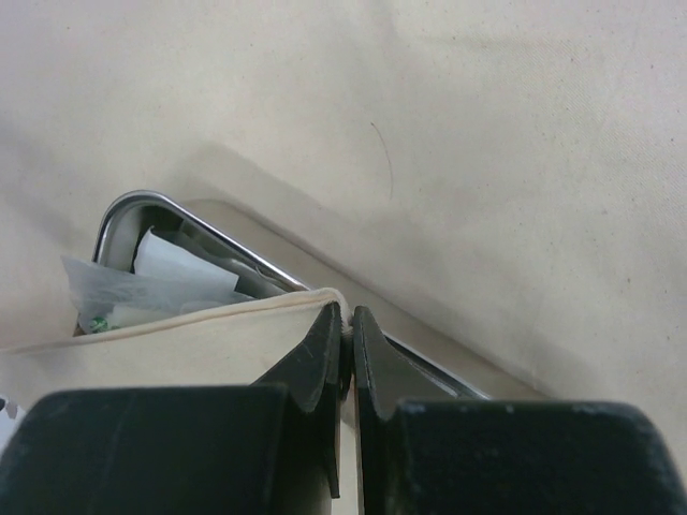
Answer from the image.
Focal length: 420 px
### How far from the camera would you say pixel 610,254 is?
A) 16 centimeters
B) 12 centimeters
A

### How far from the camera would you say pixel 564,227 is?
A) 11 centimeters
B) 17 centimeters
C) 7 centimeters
B

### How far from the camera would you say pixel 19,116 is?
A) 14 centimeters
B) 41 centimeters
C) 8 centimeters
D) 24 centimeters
D

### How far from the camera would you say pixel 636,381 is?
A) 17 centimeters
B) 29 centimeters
A

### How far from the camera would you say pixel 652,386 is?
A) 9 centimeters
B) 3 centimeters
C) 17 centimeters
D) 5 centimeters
C

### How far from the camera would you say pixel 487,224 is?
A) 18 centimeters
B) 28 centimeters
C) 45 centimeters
A

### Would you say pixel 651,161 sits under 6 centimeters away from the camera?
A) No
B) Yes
A

